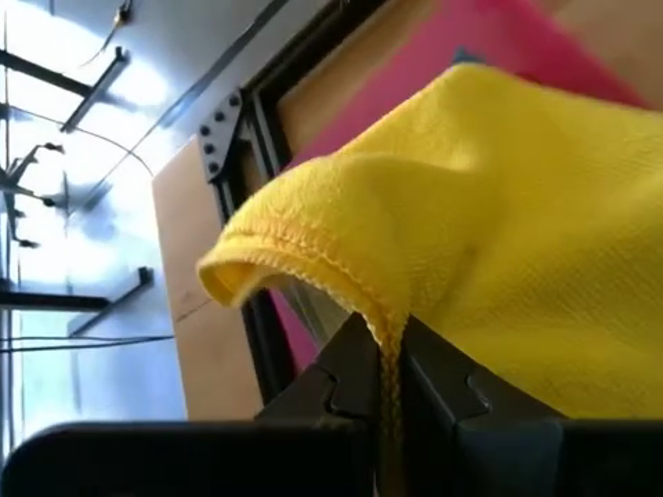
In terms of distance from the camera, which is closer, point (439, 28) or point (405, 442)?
point (405, 442)

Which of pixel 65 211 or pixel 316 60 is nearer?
pixel 316 60

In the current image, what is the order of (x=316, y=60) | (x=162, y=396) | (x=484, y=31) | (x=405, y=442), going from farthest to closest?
(x=162, y=396), (x=316, y=60), (x=484, y=31), (x=405, y=442)

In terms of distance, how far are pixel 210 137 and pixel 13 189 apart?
126.63 inches

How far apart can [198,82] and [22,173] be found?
1741 millimetres

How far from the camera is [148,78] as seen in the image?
2.278 m

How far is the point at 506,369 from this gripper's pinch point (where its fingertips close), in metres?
0.058

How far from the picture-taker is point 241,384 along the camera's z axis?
350 mm

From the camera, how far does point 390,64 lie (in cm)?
30.3

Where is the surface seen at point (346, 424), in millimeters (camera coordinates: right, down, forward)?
(1, 14, 35)

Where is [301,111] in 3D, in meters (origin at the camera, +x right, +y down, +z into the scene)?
(-0.023, -0.108, 0.353)

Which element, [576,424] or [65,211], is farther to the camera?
[65,211]

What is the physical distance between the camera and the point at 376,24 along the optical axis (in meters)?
0.316

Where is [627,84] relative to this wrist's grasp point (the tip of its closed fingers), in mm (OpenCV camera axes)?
(129, -99, 100)

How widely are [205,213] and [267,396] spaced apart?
0.603 feet

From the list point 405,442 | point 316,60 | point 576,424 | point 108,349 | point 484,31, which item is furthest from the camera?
point 108,349

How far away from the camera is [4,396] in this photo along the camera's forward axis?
9.134 feet

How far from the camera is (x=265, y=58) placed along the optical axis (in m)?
0.367

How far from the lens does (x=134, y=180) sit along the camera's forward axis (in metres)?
2.246

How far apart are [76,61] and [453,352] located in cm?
340.4

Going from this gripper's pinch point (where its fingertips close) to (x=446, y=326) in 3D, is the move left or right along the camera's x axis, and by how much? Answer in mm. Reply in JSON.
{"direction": "right", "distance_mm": 26}

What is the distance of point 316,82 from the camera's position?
13.63 inches

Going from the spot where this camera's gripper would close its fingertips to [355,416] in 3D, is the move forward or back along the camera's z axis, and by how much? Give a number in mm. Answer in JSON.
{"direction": "back", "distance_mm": 51}

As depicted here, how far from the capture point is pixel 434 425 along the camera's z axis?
66mm

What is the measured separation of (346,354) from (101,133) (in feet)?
9.389

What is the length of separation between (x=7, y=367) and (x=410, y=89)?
11.299 ft

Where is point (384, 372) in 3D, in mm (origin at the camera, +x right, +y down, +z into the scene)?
(11, 25, 89)
